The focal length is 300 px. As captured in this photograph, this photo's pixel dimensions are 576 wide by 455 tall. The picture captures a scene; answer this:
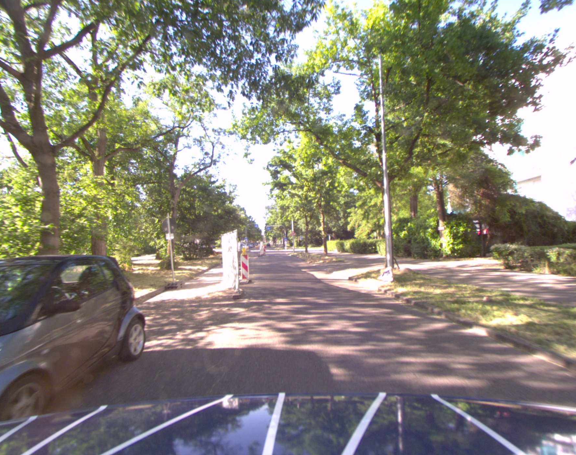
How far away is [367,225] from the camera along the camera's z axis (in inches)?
1708

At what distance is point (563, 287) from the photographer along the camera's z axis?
29.3ft

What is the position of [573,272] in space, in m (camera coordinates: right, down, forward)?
(9.80, 1.57, 10.34)

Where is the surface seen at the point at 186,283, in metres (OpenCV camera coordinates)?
(-4.77, 2.66, 13.71)

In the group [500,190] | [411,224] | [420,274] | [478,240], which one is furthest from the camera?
[411,224]

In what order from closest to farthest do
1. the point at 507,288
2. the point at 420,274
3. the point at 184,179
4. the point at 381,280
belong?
the point at 507,288, the point at 381,280, the point at 420,274, the point at 184,179

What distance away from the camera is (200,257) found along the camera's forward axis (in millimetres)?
30801

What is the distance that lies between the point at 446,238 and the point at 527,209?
12.8 feet

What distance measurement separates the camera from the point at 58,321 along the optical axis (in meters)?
3.18

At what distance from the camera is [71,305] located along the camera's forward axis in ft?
12.1

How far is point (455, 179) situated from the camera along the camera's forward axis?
52.3 ft

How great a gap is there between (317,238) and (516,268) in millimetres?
64917

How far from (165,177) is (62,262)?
14.8 metres

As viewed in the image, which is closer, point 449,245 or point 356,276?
point 356,276

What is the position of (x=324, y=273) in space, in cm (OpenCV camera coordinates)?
(197, 256, 1630)

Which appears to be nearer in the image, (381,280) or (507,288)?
(507,288)

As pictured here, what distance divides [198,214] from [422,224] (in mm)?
18907

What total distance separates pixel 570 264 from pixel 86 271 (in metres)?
13.7

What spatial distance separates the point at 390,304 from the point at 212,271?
13.8 meters

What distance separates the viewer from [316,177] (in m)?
22.1

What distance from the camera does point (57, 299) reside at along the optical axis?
385cm

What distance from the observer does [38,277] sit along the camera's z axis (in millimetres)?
3043

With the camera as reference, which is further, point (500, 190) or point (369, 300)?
point (500, 190)
